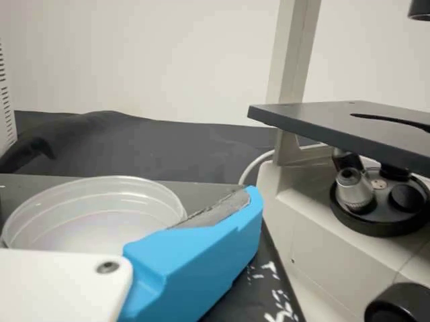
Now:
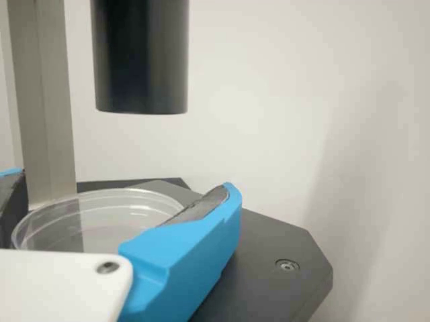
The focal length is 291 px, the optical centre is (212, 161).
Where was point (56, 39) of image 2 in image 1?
out of view
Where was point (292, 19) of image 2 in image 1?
out of view
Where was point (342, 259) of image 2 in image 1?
out of view
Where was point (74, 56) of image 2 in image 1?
[234, 18]
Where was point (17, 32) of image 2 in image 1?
out of view
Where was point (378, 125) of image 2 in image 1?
out of view
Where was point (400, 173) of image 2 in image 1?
out of view
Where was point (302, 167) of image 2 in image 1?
out of view
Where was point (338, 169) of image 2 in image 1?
out of view
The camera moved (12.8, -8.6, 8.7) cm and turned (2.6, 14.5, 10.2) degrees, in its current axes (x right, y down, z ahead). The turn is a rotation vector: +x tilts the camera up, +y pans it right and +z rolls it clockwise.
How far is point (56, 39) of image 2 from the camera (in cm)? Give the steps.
Same point in image 1: out of view, so can't triangulate
Estimated depth ≈ 23.8 cm
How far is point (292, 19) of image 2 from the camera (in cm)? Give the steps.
Same point in image 1: out of view, so can't triangulate
Estimated depth ≈ 36.3 cm
